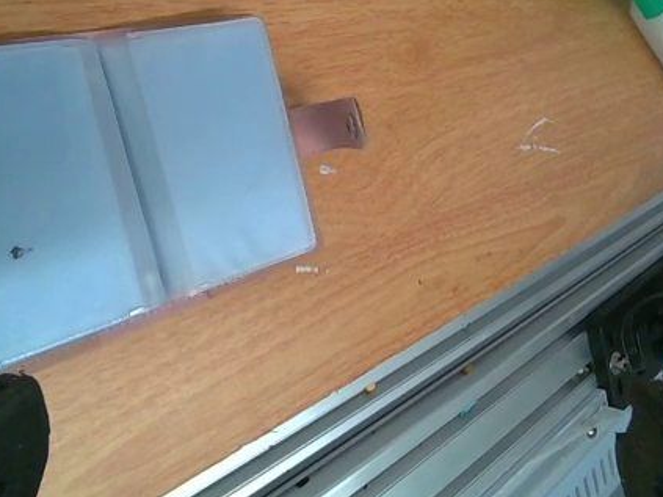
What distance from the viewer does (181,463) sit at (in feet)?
0.763

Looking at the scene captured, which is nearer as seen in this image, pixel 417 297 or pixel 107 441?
pixel 107 441

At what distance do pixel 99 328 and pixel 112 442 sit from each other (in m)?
0.043

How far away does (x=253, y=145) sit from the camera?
0.230 m

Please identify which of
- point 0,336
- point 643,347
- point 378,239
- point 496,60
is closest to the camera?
point 0,336

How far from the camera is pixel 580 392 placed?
405 mm

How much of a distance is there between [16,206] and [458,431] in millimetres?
248

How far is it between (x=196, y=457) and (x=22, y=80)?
0.147 m

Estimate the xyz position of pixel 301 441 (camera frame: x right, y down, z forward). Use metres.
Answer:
(-0.013, 0.084, 0.277)

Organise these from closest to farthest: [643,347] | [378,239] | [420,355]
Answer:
1. [378,239]
2. [420,355]
3. [643,347]

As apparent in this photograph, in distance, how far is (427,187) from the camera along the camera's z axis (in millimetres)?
316

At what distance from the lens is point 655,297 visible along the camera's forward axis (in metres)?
0.433

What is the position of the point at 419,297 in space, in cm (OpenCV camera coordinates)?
(4.4, 2.4, 31.3)

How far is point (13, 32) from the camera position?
192 millimetres

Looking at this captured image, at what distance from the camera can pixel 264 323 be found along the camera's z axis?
0.255 metres

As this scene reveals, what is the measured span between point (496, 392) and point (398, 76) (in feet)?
0.608

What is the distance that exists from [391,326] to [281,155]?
0.357ft

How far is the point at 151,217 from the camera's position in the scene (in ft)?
0.700

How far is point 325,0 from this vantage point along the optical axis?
0.895 feet

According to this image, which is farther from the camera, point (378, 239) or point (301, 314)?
point (378, 239)

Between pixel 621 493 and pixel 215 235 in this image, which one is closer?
pixel 215 235

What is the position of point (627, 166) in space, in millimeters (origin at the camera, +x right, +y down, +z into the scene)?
(223, -62, 457)

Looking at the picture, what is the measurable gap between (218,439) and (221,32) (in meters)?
0.155
